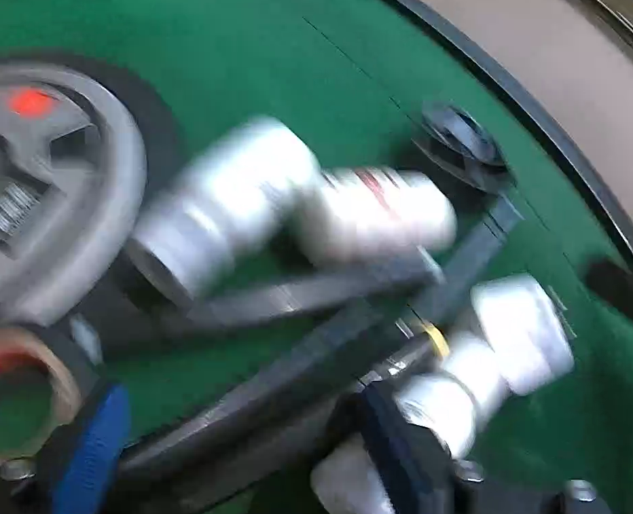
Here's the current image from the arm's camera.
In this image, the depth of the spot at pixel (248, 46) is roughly 24.7 centimetres.
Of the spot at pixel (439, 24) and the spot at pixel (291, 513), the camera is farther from the spot at pixel (439, 24).
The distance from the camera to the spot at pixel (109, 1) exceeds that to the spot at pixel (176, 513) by 15.4 centimetres.
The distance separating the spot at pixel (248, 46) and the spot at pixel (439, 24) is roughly 22.2 centimetres.
